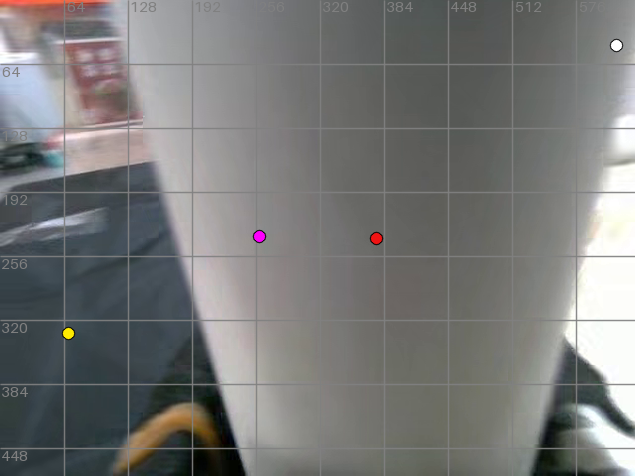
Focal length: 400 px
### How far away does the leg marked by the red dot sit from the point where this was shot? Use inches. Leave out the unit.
1.7

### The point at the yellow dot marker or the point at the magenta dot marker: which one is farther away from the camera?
point at the yellow dot marker

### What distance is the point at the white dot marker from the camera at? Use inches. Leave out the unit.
1.5

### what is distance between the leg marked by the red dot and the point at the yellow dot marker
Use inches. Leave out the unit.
13.9

